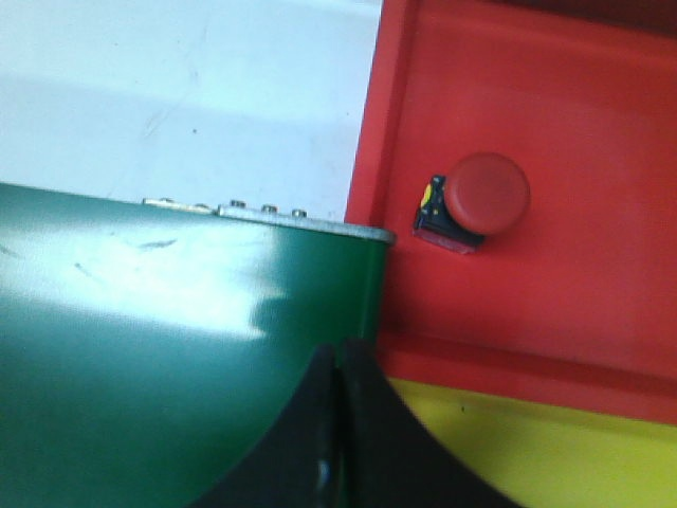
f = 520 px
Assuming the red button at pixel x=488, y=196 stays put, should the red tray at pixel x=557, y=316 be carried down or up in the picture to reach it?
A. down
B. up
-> B.
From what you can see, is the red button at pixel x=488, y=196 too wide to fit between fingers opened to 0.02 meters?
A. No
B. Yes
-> B.
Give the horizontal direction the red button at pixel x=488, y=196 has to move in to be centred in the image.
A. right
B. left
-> B.
